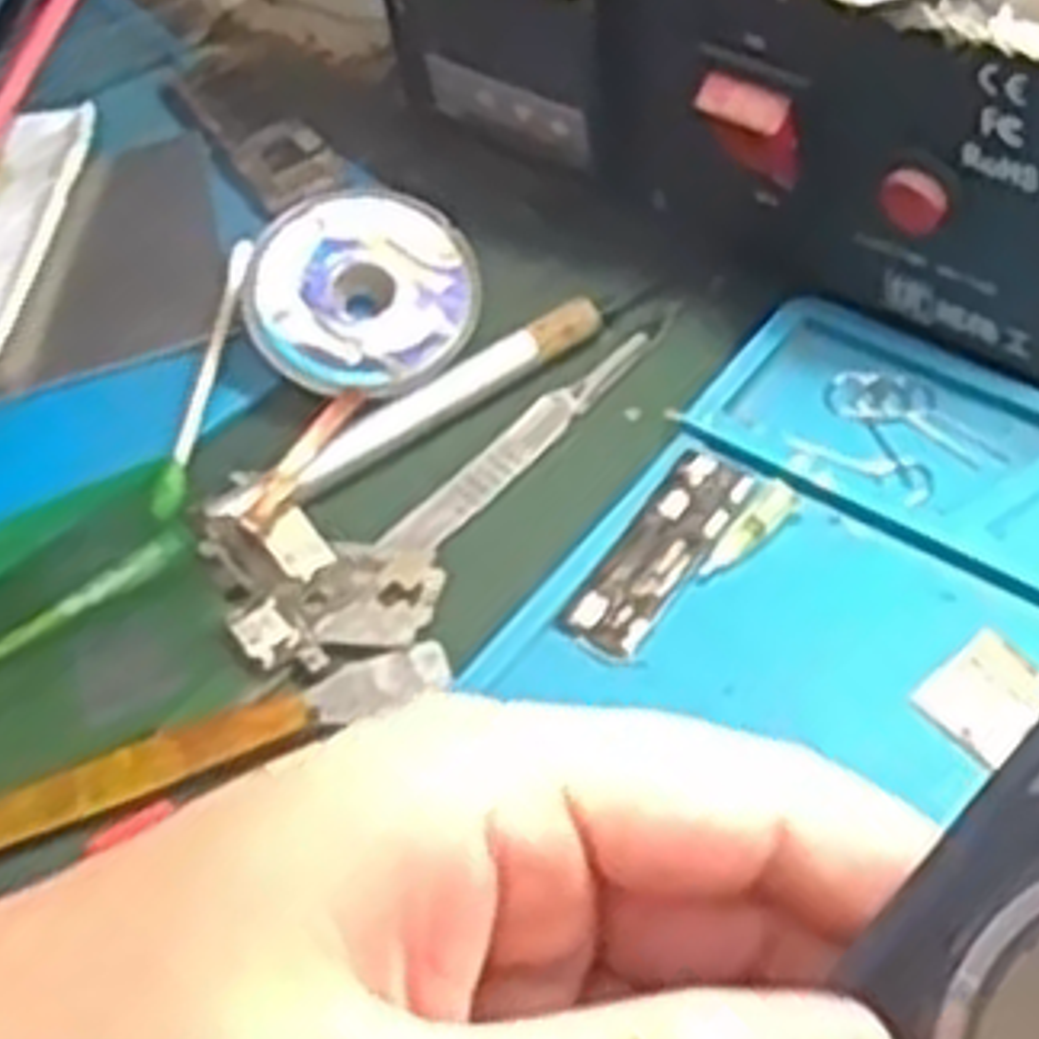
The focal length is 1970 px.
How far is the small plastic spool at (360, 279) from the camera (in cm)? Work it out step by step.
Edge pixels: (239, 293), (480, 293)
Actual size: about 4.9 cm
Size in pixels = 480 - 239 = 241 px
Distance = focal length * actual size / size in pixels = 1970 * 4.9 / 241 = 40.1 cm
